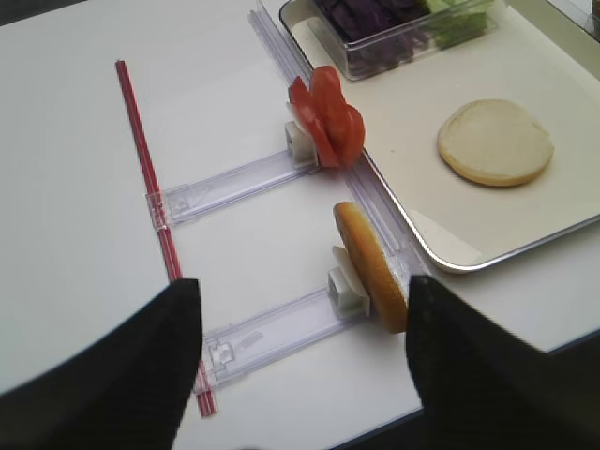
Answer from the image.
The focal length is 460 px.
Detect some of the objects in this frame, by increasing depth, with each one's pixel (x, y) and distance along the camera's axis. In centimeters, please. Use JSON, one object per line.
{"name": "round bread bun", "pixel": [365, 251], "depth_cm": 26.4}
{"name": "white plastic block", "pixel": [350, 298], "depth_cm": 31.2}
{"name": "red stick", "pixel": [206, 401], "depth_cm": 31.7}
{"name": "clear plastic rail", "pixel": [231, 352], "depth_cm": 33.4}
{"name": "metal tray", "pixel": [462, 227], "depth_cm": 36.8}
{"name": "red tomato slice", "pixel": [352, 149], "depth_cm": 37.2}
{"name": "red tomato slice", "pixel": [300, 97], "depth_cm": 38.6}
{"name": "red tomato slice", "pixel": [325, 88], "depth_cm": 38.7}
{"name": "round bread bun", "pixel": [487, 142], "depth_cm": 39.4}
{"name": "white plastic block", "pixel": [302, 148], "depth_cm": 39.7}
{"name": "clear plastic container", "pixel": [461, 21], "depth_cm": 46.4}
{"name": "purple cabbage", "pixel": [353, 21], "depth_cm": 46.6}
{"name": "green lettuce", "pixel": [448, 29], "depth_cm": 46.7}

